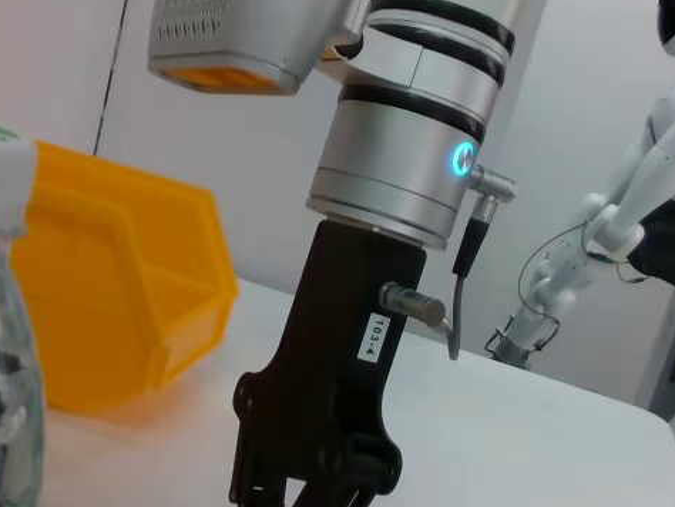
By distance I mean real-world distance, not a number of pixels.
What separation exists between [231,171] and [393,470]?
2.064ft

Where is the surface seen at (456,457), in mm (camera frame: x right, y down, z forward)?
(76, 131, 559)

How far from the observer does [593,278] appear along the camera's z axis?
76.62 inches

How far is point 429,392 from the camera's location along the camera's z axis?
676 millimetres

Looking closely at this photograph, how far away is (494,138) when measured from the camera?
0.85 m

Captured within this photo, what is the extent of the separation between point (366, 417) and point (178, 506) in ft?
0.48

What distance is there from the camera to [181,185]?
56.6cm

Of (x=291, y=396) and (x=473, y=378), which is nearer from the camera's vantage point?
(x=291, y=396)

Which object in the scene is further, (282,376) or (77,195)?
(77,195)

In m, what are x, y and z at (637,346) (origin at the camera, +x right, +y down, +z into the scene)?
(0.772, 0.242, 2.301)

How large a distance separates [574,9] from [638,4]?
0.15 metres

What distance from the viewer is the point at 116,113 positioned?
0.91 metres

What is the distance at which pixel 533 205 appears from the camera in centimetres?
232.8

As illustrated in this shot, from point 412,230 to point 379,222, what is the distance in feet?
0.04

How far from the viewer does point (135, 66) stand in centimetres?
89.6

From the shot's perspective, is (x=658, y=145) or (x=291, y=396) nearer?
(x=291, y=396)

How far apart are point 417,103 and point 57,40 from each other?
0.58m

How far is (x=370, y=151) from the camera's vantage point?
0.965ft

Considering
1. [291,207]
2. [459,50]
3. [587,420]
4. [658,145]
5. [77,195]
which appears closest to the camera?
[459,50]

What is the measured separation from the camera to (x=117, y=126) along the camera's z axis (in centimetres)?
91.0

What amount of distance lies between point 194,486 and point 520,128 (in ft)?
6.56

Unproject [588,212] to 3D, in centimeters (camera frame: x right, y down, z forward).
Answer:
(58.7, -9.5, 208.0)

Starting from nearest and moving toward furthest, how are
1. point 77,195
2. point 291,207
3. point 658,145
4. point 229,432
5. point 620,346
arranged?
point 77,195
point 229,432
point 291,207
point 658,145
point 620,346
